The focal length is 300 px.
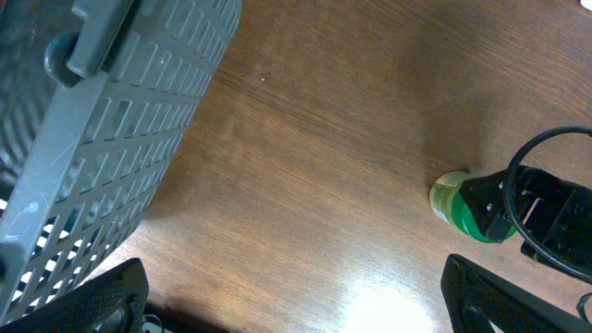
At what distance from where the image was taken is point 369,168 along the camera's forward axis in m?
0.394

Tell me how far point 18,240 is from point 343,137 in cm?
32.1

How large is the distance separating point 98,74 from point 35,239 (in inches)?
3.80

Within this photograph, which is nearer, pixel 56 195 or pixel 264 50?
pixel 56 195

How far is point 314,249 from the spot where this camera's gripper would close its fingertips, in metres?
0.323

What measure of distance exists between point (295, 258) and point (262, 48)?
0.280m

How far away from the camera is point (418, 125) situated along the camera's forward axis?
386 mm

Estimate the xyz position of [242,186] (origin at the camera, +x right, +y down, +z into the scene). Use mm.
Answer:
(-73, 25, 399)

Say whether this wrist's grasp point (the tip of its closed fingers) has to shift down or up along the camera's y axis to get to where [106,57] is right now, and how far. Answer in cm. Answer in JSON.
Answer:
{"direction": "up", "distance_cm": 8.5}

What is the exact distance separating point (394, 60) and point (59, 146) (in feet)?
1.165

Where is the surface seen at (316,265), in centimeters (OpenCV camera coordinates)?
(2.6, 13.5, 41.1)

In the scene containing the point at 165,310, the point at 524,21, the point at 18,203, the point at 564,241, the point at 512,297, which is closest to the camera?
the point at 512,297

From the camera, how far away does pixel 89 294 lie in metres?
0.070

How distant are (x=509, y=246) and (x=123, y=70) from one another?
47.6 centimetres

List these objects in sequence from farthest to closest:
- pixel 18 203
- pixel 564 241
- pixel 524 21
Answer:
pixel 524 21
pixel 564 241
pixel 18 203

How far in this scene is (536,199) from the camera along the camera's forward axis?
24.3cm

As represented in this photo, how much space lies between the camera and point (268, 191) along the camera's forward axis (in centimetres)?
40.0

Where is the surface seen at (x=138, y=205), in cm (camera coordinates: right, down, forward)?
(-18.3, 4.4, 34.3)

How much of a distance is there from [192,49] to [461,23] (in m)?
0.326

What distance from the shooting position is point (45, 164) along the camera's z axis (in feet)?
0.492

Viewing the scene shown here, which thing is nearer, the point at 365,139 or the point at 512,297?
the point at 512,297

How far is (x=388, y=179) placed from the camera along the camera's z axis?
395mm

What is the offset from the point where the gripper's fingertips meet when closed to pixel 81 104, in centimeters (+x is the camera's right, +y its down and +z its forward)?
(-10.3, -6.4, 4.8)

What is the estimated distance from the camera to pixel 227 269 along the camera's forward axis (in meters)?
0.415

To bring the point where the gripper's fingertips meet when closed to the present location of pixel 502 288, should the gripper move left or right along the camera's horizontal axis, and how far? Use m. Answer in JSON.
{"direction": "right", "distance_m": 0.052}

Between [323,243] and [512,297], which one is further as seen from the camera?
[323,243]

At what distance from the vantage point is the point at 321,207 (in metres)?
0.401
